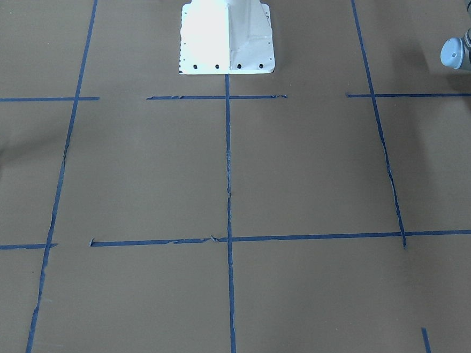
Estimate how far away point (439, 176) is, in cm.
92.5
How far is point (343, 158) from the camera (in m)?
0.933
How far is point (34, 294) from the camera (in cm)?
77.0
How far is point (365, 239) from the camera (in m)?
0.851
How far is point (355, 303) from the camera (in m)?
0.788
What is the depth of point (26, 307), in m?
0.757
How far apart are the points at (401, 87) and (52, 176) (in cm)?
94.1
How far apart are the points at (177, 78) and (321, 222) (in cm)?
55.4
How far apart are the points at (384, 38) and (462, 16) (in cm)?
27.9
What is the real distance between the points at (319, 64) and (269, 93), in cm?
18.4
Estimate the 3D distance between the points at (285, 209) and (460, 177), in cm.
45.3
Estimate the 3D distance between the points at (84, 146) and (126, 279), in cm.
36.2
